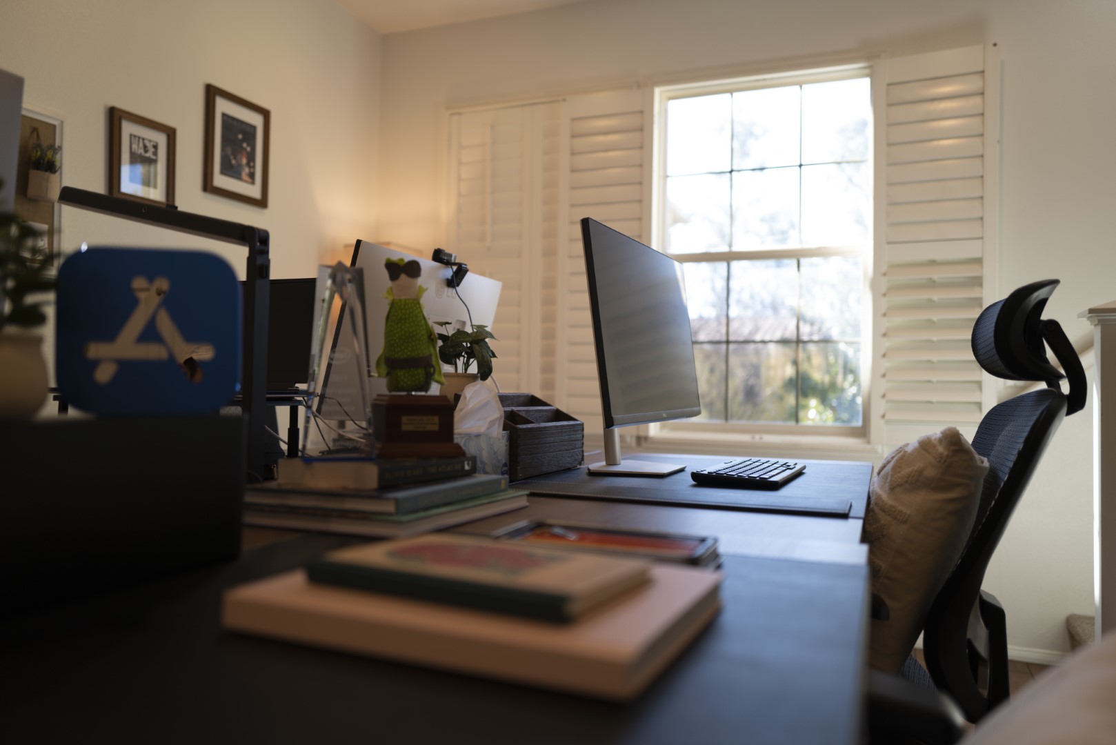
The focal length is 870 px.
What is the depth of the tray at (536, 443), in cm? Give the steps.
Edges: (525, 392), (525, 479)
True size ≈ 17.2 cm
Apparent size = 479 - 392 = 87 px
Distance = focal length * true size / apparent size = 870 * 17.2 / 87 = 172.0 cm
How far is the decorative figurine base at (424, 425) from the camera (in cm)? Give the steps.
Edges: (372, 425), (454, 425)
True size ≈ 10.7 cm
Apparent size = 454 - 372 = 82 px
Distance = focal length * true size / apparent size = 870 * 10.7 / 82 = 113.5 cm
